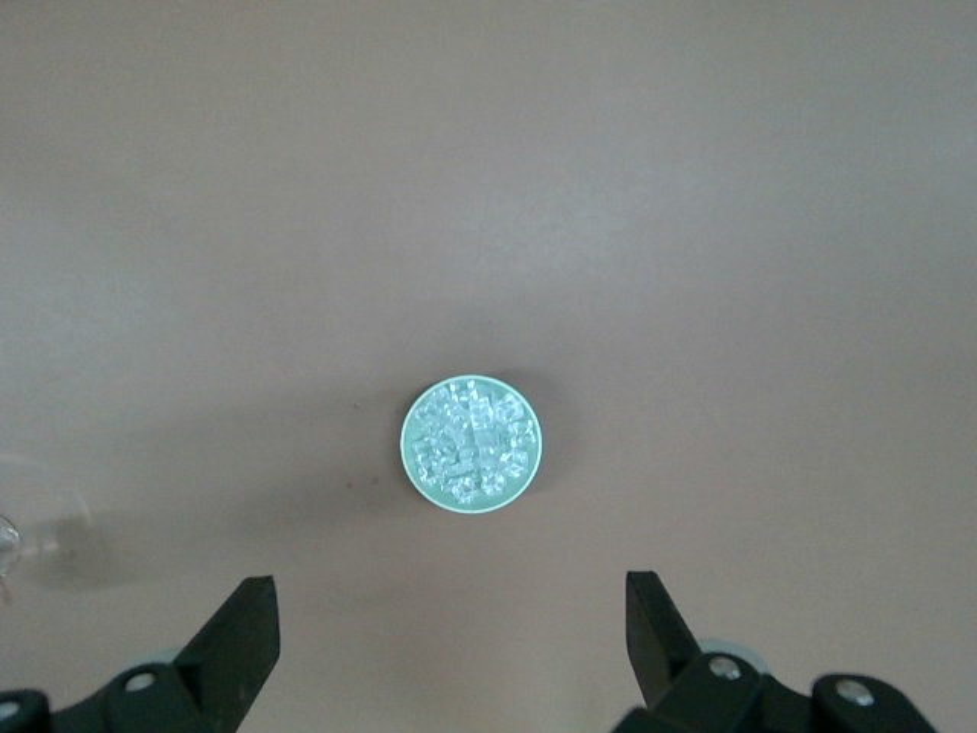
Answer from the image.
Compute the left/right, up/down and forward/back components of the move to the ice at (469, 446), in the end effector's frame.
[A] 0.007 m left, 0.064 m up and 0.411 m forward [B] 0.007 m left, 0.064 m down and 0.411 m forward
B

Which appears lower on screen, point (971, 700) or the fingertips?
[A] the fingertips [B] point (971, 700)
B

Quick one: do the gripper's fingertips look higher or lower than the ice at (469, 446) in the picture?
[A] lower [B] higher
A

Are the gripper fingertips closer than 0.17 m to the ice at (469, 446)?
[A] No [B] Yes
A

